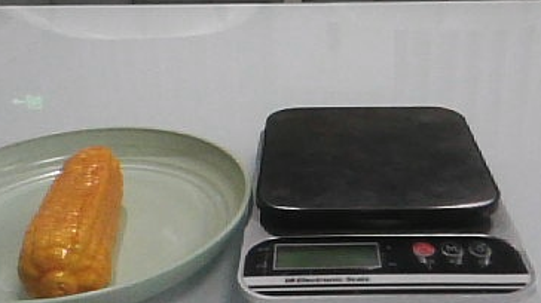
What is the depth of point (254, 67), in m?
0.74
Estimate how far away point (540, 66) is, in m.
0.73
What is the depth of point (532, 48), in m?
0.78
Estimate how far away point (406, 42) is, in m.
0.81
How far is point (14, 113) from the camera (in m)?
0.63
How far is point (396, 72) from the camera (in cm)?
72.2
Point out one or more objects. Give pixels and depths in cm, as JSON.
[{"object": "orange corn cob", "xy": [72, 238], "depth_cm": 35.1}, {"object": "black electronic kitchen scale", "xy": [367, 210], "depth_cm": 39.7}]
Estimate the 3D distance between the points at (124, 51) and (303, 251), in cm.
47.7
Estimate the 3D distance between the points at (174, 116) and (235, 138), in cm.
7.2
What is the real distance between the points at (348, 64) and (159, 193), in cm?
32.1
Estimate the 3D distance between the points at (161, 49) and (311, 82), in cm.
19.8
